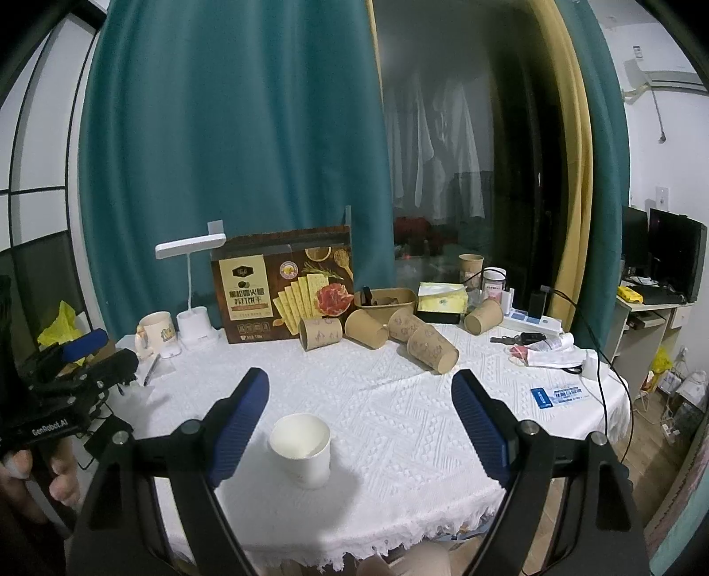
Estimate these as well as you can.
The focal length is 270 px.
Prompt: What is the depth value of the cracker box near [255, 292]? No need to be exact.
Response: roughly 23 inches

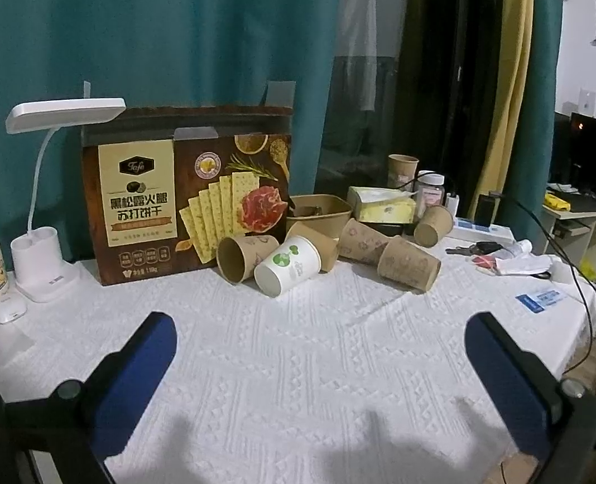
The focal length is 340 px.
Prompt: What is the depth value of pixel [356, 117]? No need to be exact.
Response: roughly 58 inches

